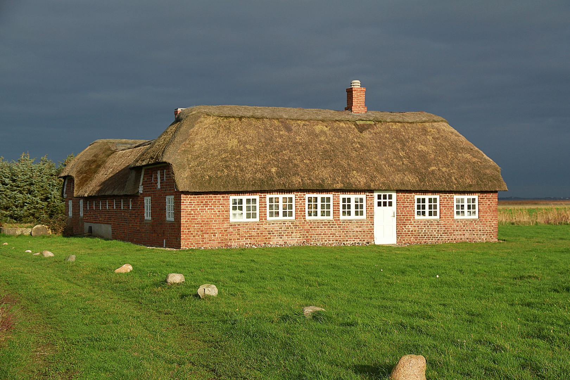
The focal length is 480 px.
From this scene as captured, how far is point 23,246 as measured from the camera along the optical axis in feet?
63.6

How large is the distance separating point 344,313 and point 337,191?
12.2 metres

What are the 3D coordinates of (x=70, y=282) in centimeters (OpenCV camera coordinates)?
(-497, 213, 1104)

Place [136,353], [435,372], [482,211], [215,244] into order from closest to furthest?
[435,372], [136,353], [215,244], [482,211]

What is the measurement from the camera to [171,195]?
60.5 feet

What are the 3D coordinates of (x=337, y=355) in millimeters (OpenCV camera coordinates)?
(627, 1977, 5688)

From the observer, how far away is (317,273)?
37.2 ft

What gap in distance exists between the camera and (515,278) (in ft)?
35.0

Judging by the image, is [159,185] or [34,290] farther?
[159,185]

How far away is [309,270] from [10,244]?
1509cm

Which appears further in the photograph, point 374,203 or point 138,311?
point 374,203

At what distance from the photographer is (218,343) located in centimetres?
637

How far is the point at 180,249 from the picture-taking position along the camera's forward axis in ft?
56.8

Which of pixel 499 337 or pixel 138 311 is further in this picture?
pixel 138 311

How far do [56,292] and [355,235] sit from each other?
12.5 m

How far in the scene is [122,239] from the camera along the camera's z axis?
72.8ft

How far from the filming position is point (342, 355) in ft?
18.7

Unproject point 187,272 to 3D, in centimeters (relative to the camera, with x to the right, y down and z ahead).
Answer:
(-238, 201, 1164)

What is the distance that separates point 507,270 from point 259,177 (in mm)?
9600

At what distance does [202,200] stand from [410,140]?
406 inches

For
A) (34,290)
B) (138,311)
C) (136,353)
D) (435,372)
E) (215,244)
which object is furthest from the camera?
(215,244)

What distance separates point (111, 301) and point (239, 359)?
13.8 feet

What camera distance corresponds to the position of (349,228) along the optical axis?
19.7 m
